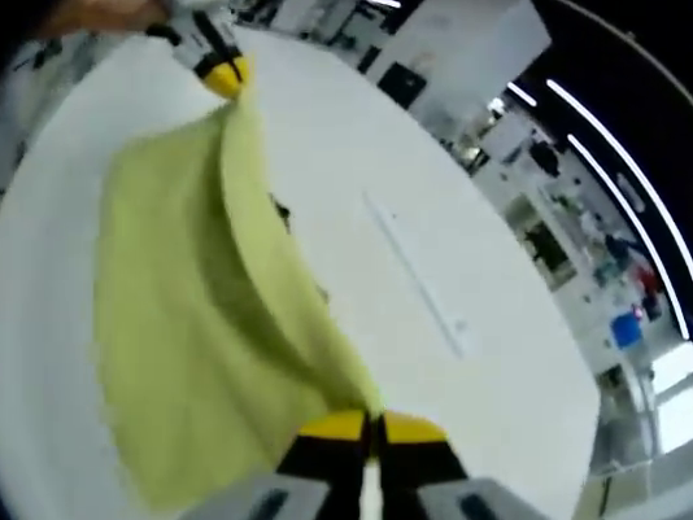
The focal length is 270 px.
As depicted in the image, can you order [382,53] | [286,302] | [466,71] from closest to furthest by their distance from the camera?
[286,302]
[466,71]
[382,53]

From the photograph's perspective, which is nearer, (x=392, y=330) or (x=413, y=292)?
(x=392, y=330)

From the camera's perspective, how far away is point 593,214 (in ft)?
12.940

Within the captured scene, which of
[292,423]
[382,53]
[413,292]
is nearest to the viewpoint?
[292,423]

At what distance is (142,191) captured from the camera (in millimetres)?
213

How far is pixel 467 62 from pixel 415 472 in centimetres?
310.3

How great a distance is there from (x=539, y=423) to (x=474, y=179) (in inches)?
86.39

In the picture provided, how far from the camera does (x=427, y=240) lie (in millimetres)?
448

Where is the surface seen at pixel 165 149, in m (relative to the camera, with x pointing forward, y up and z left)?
(0.243, 0.130, 0.208)

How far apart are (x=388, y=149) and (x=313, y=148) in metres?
0.252

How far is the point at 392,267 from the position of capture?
357mm

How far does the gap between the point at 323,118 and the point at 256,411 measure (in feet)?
1.944

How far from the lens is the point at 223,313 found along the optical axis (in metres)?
0.189

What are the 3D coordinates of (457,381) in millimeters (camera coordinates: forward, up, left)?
(287, -147, -134)

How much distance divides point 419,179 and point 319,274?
16.87 inches

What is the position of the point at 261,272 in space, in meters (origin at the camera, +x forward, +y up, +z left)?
(0.151, -0.007, 0.049)

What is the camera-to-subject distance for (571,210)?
3.876m

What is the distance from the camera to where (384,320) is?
0.965 ft

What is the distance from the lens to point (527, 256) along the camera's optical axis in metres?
0.748

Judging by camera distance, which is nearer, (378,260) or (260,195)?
(260,195)

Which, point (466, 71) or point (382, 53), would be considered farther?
point (382, 53)

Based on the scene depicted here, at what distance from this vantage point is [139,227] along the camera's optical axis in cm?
19.5

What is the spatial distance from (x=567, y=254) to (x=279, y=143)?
2283mm
